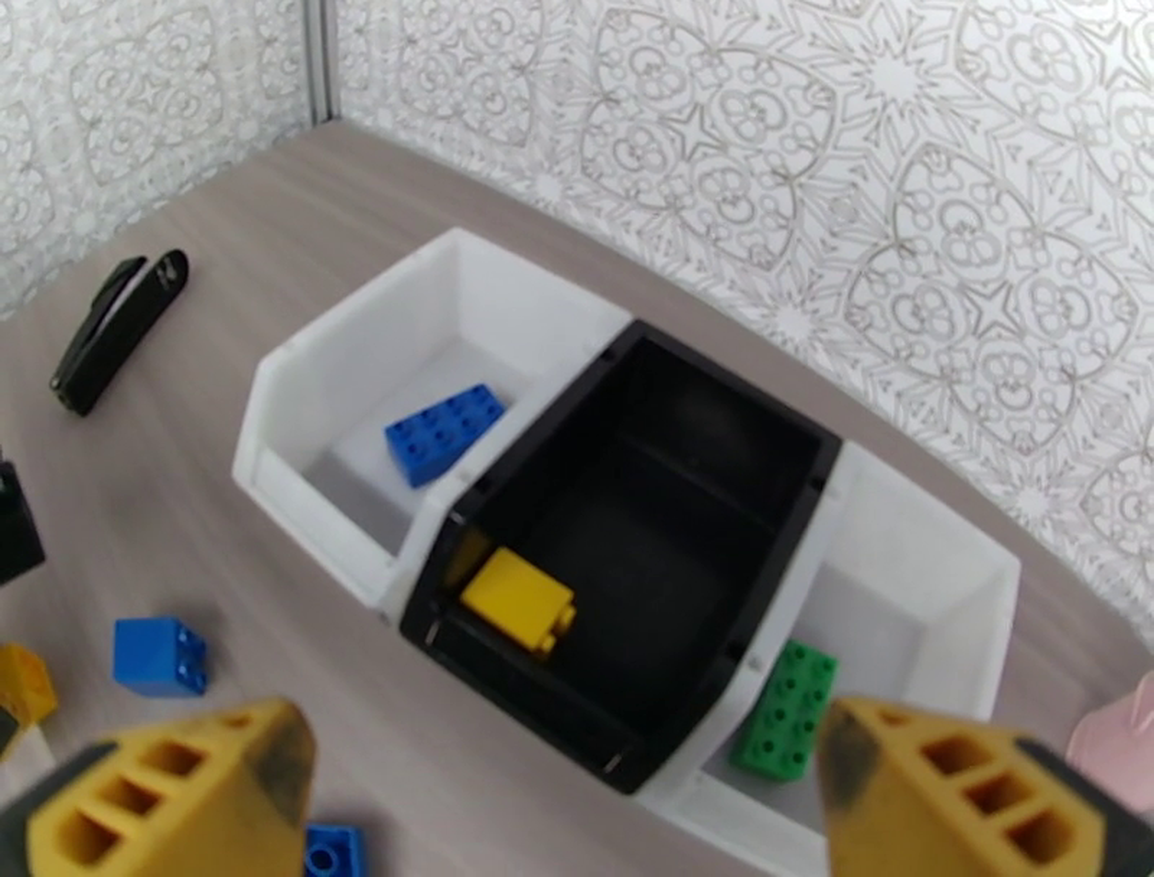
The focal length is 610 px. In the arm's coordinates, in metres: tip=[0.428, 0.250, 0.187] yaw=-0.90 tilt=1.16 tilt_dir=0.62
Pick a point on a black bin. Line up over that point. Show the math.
Black bin: at (721, 374)
Spot straight below the gripper: (538, 808)
Gap right in the image ≈ 0.080 m
Gap up in the image ≈ 0.181 m
Image right, in the arm's axes = (cos(yaw), sin(yaw)) = (cos(-0.90), sin(-0.90)) = (0.622, -0.783)
Image up, in the arm's axes = (-sin(yaw), cos(yaw)) = (0.783, 0.622)
Move = gap right × image right + gap up × image up = 0.080 × (0.622, -0.783) + 0.181 × (0.783, 0.622) = (0.191, 0.050) m
Target = tip + move = (0.428, 0.250) + (0.191, 0.050) = (0.619, 0.300) m
Length of the move = √(0.191² + 0.050²) = 0.197 m
Already lined up (within 0.02 m)? 0.197 ≥ 0.02, so no
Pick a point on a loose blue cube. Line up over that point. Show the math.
Loose blue cube: at (159, 655)
Spot straight below the gripper: (538, 808)
Gap right in the image ≈ -0.176 m
Gap up in the image ≈ 0.039 m
Image right, in the arm's axes = (cos(yaw), sin(yaw)) = (cos(-0.90), sin(-0.90)) = (0.622, -0.783)
Image up, in the arm's axes = (-sin(yaw), cos(yaw)) = (0.783, 0.622)
Move = gap right × image right + gap up × image up = -0.176 × (0.622, -0.783) + 0.039 × (0.783, 0.622) = (-0.079, 0.162) m
Target = tip + move = (0.428, 0.250) + (-0.079, 0.162) = (0.349, 0.412) m
Length of the move = √((-0.079)² + 0.162²) = 0.180 m
Already lined up (within 0.02 m)? 0.180 ≥ 0.02, so no
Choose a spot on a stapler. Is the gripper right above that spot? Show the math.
Stapler: at (114, 331)
Spot straight below the gripper: (538, 808)
Gap right in the image ≈ -0.315 m
Gap up in the image ≈ 0.251 m
Image right, in the arm's axes = (cos(yaw), sin(yaw)) = (cos(-0.90), sin(-0.90)) = (0.622, -0.783)
Image up, in the arm's axes = (-sin(yaw), cos(yaw)) = (0.783, 0.622)
Move = gap right × image right + gap up × image up = -0.315 × (0.622, -0.783) + 0.251 × (0.783, 0.622) = (0.001, 0.403) m
Target = tip + move = (0.428, 0.250) + (0.001, 0.403) = (0.429, 0.653) m
Length of the move = √(0.001² + 0.403²) = 0.403 m
Lined up (within 0.02 m)? 0.403 ≥ 0.02, so no
